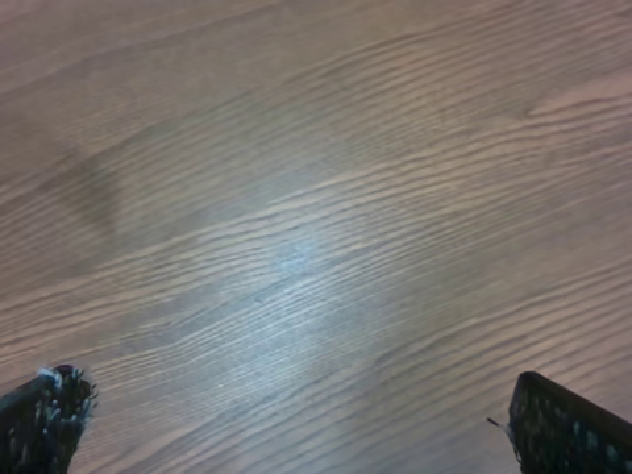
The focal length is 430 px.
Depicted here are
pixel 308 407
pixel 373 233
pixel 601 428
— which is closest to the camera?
pixel 601 428

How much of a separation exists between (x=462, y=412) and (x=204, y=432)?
0.22 m

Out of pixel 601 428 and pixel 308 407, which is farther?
pixel 308 407

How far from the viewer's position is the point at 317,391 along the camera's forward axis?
1.205 feet

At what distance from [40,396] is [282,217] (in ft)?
1.07

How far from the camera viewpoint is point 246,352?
375mm

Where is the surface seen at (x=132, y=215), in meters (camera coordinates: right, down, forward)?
(-0.175, -0.021, 0.403)

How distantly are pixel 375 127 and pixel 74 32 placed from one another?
0.34 m

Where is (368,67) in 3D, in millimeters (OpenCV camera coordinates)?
(52, -170, 430)

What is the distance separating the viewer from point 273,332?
14.89 inches

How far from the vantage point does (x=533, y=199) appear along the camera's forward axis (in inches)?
15.71

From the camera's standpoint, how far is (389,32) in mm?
439

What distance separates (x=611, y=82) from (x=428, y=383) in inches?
13.50

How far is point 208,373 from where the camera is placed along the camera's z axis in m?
0.37

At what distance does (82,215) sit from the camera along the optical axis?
0.40m

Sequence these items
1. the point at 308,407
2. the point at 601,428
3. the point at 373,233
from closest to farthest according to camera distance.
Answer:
the point at 601,428 < the point at 308,407 < the point at 373,233

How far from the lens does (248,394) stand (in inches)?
14.48

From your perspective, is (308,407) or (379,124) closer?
(308,407)

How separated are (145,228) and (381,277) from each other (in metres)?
0.22

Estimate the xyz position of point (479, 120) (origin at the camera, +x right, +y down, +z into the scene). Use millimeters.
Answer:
(159, -113, 416)

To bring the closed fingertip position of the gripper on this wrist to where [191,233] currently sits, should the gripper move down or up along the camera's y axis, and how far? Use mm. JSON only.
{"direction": "up", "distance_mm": 37}

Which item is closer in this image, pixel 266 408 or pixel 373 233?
pixel 266 408

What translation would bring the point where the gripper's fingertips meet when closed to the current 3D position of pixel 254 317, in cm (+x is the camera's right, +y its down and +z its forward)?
(-5.2, 3.8, 28.6)

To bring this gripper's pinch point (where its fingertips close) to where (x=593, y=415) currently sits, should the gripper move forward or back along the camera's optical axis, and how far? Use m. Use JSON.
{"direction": "back", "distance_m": 0.022}

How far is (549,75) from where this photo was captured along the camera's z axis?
16.73 inches

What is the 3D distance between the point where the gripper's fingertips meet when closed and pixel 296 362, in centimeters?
28.8

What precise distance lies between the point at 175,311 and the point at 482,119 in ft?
1.12
